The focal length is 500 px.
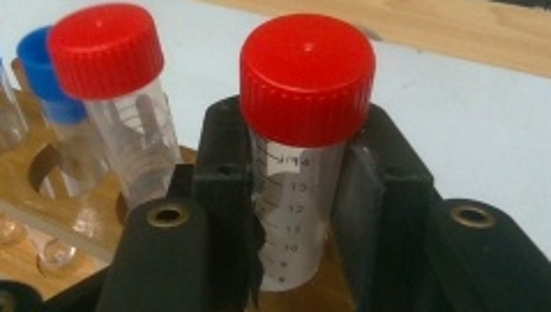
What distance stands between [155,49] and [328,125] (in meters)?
0.047

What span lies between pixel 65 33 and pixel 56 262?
12.7 centimetres

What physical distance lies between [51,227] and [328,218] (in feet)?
0.244

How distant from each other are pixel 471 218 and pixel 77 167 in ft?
0.312

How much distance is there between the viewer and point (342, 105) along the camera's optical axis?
2.45 inches

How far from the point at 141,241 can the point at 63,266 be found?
5.73 inches

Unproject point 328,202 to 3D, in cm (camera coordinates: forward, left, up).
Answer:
(8.2, -0.8, -0.7)

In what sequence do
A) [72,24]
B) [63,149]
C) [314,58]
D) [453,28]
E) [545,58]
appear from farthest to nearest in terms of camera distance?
1. [453,28]
2. [545,58]
3. [63,149]
4. [72,24]
5. [314,58]

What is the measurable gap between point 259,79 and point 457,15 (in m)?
0.322

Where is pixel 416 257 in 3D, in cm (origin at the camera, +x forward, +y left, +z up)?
(7.7, -2.0, -1.5)

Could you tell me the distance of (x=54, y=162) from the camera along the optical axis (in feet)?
0.453

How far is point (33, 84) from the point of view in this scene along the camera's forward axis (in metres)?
0.108

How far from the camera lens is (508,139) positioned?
24.6 cm

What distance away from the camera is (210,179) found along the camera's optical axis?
69 millimetres

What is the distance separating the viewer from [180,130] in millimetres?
256

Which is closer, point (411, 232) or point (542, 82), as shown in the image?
point (411, 232)

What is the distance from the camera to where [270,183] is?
0.243 ft

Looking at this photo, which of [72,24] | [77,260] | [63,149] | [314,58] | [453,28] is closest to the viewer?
[314,58]

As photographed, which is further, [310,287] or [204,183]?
[310,287]

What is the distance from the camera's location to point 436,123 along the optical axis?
0.254 meters

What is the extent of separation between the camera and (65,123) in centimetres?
11.6

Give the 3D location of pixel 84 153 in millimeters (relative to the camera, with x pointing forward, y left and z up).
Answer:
(125, 49, 1)

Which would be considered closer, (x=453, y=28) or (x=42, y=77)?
(x=42, y=77)
